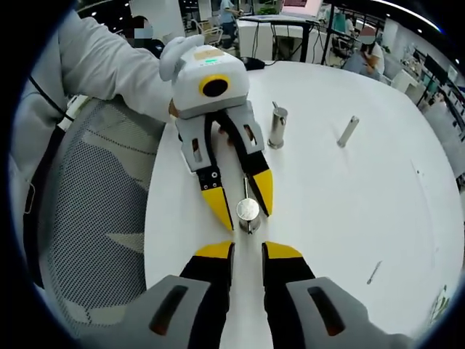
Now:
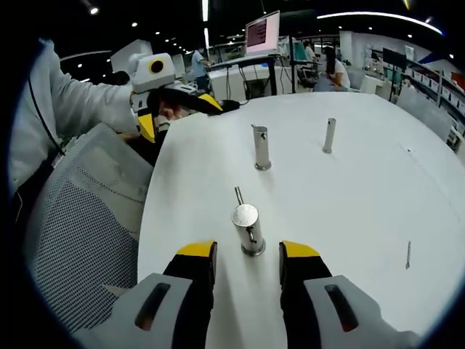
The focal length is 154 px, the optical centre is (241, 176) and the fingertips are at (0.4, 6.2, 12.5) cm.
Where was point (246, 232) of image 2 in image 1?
[246, 221]
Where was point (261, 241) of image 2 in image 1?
[257, 222]
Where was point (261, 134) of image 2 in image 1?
[280, 117]
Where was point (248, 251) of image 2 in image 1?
[244, 228]
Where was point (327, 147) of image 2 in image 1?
[342, 141]
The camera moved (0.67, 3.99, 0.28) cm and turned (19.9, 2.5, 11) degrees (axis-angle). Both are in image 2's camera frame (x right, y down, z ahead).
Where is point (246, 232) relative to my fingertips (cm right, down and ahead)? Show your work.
Same point in image 1: (246, 221)
Lens distortion: small
With the camera's turn undone = (246, 221) rotated by (-19.9, -2.5, -11) degrees = (255, 287)
Disparity in y = 287 - 232 = 55 px
Pixels from centre = 287 - 176 = 111 px
Depth = (focal length * move down - pixels from centre * move ahead) / disparity = (154 * 3.99 - 111 * 0.28) / 55 = (614.46 - 31.08) / 55 = 583.38 / 55 = 10.6 cm
Right of the camera: about 0.4 cm
Down from the camera: about 4.0 cm
From the fingertips = (right, down, depth) - fingertips = (0.4, 4.0, 10.6) - (0.4, 6.2, 12.5) = (0.0, -2.2, -1.9) cm
Between the fingers? no
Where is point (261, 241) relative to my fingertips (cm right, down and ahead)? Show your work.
Same point in image 1: (257, 222)
Lens distortion: small
With the camera's turn undone = (257, 222) rotated by (-19.9, -2.5, -11) degrees = (268, 285)
Disparity in y = 285 - 241 = 44 px
Pixels from centre = 285 - 176 = 109 px
Depth = (focal length * move down - pixels from centre * move ahead) / disparity = (154 * 3.99 - 109 * 0.28) / 44 = (614.46 - 30.52) / 44 = 583.94 / 44 = 13.3 cm
Right of the camera: about 1.9 cm
Down from the camera: about 6.0 cm
From the fingertips = (right, down, depth) - fingertips = (1.9, 6.0, 13.3) - (0.4, 6.2, 12.5) = (1.5, -0.2, 0.8) cm
Between the fingers? maybe
